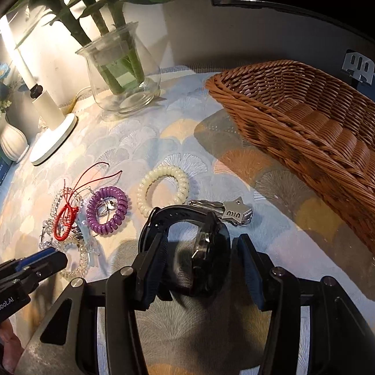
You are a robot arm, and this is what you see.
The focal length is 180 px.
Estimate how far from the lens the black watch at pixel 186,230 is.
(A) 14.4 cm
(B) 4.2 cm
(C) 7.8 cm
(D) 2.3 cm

A

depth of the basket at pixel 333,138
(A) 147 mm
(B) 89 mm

A

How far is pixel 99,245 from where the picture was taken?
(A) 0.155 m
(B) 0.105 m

A

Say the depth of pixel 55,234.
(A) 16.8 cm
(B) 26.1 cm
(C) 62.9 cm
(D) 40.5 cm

A

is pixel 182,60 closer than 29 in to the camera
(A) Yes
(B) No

A

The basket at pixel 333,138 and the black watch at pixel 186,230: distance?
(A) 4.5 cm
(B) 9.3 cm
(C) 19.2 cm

C

